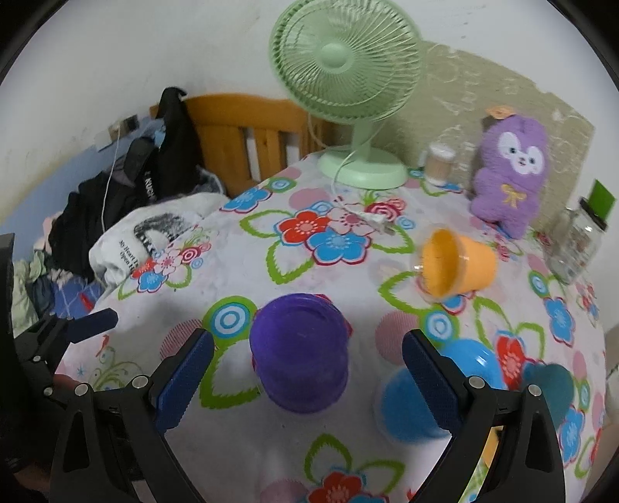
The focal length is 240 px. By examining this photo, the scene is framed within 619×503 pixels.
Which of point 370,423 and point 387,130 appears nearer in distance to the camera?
point 370,423

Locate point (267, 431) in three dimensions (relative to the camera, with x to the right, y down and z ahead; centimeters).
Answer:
(-3.0, 12.6, 14.7)

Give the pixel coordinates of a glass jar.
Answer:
(576,244)

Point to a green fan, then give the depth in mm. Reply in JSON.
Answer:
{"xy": [363, 174], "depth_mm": 367}

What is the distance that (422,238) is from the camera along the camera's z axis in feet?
0.950

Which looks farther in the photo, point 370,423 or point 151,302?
point 151,302

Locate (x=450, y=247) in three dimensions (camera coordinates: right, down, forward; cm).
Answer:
(14.1, -1.7, 20.5)

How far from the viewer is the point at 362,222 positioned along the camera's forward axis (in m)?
0.312

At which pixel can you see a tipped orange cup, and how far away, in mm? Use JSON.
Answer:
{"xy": [456, 267], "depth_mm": 196}

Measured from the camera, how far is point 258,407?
0.160m

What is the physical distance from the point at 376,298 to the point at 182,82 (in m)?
1.004

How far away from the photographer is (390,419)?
135 mm

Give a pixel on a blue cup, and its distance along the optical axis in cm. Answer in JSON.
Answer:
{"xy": [410, 402], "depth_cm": 11.9}

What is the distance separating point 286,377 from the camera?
0.109 meters

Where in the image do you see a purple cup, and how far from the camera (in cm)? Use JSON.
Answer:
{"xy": [299, 364], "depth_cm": 10.9}

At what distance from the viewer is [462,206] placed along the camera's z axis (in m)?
0.352

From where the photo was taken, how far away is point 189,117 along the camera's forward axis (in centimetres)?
66.9

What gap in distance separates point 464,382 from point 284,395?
106 mm

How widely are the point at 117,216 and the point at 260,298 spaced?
74.2 cm

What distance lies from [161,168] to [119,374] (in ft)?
2.358

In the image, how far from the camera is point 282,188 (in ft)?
1.218

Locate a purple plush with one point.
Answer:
(510, 182)

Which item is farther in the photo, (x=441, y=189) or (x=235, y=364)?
(x=441, y=189)
